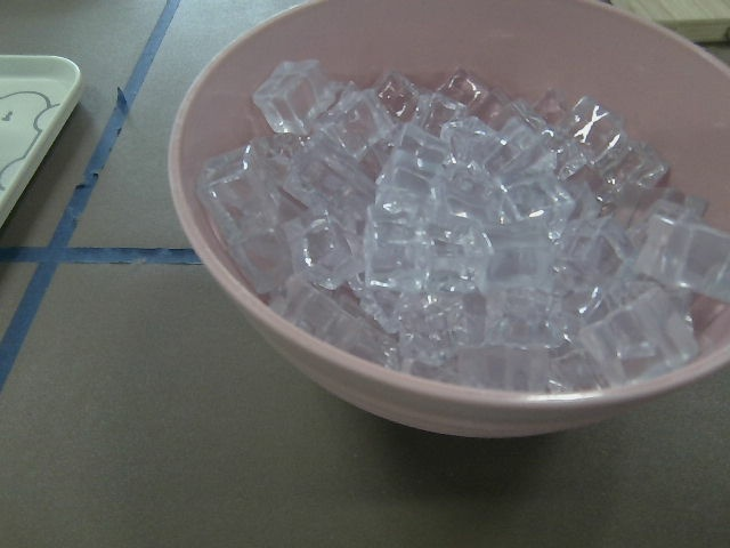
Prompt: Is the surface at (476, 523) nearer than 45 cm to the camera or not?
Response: Yes

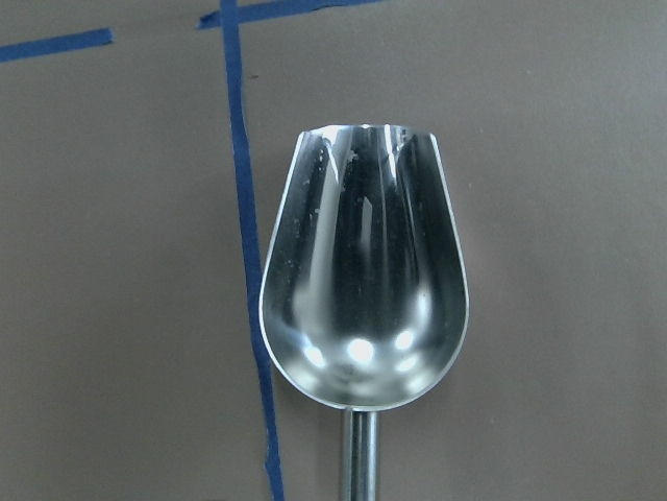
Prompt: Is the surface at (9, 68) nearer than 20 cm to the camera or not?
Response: No

